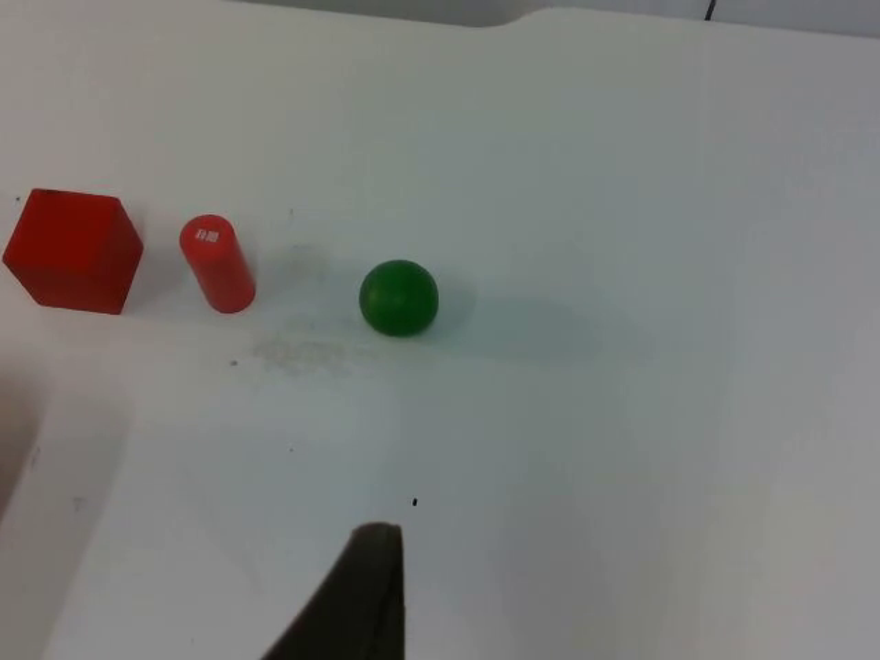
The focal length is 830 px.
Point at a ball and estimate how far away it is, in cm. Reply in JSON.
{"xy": [400, 297], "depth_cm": 45.6}
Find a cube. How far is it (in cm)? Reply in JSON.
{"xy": [74, 253], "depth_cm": 45.1}
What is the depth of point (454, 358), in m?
0.479
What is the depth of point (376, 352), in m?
0.481
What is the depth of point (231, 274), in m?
0.459
